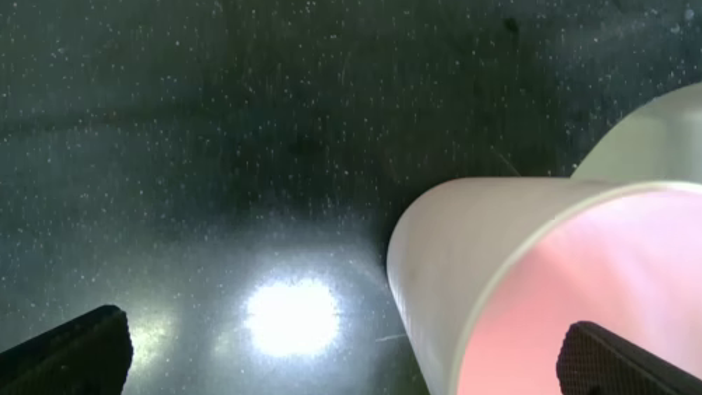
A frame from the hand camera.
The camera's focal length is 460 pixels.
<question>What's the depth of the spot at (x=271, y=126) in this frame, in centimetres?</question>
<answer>15.2 cm</answer>
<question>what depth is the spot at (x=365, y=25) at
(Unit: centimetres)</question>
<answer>15.6 cm</answer>
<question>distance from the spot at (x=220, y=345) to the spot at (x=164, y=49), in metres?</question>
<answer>0.102 m</answer>
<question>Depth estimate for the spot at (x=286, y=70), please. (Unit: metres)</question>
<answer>0.151 m</answer>
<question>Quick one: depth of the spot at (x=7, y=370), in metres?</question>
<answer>0.066 m</answer>
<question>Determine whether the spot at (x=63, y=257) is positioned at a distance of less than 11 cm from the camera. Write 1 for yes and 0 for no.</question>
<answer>0</answer>
